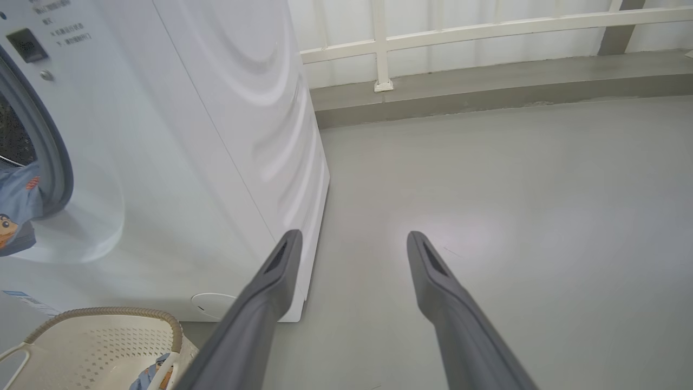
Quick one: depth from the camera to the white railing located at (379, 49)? 84.2 centimetres
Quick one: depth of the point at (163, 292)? 39.4 centimetres
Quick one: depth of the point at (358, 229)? 57.5 centimetres
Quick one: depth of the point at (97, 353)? 44.2 centimetres
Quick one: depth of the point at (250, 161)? 30.8 centimetres
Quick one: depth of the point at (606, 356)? 32.4 centimetres
